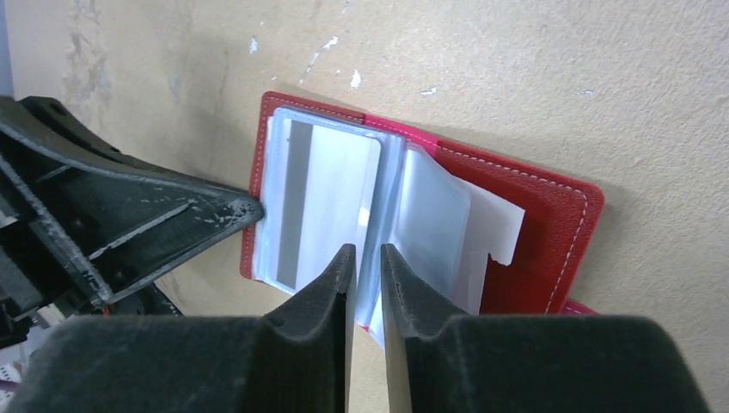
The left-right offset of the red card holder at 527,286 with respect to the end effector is 0.06 m to the right.
